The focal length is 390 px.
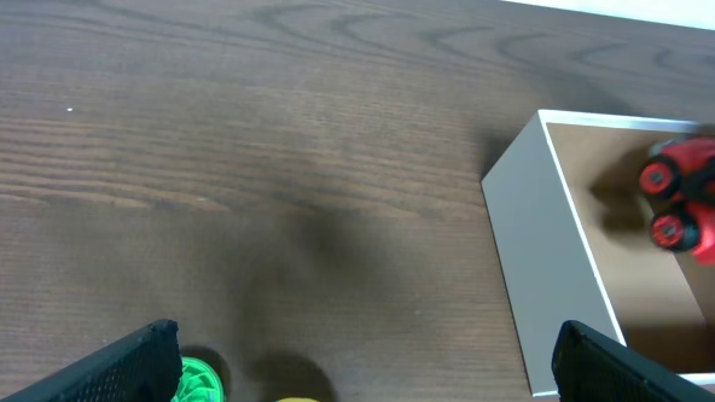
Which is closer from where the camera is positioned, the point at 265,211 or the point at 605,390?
the point at 605,390

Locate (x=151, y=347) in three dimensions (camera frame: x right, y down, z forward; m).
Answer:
(-0.045, 0.032, 0.085)

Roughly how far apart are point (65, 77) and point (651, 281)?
56.1 cm

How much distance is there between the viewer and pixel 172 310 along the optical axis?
273mm

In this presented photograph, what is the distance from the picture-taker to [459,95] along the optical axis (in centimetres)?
42.8

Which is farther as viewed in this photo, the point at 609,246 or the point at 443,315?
the point at 609,246

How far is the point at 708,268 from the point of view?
0.331 metres

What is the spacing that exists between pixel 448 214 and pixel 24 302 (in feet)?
1.052

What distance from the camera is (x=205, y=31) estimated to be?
415mm

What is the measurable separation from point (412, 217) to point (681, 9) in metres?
0.552

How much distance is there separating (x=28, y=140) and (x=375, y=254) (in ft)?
0.977

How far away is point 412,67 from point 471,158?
130 mm

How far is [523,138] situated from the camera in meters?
0.303

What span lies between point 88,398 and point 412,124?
1.185ft

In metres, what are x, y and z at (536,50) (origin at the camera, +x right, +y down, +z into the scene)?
(0.227, -0.191, 0.492)

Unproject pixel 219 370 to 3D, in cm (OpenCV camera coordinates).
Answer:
(-9.2, 11.2, 25.9)

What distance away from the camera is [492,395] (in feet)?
0.913

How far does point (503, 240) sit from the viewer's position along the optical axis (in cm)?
32.9

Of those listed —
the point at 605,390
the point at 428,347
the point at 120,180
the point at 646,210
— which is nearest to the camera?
the point at 605,390

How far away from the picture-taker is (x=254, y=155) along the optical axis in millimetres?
348

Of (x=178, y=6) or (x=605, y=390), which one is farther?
(x=178, y=6)

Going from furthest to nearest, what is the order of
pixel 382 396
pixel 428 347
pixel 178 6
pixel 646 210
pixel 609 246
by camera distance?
1. pixel 178 6
2. pixel 646 210
3. pixel 609 246
4. pixel 428 347
5. pixel 382 396

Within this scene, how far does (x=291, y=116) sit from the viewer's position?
0.376 meters
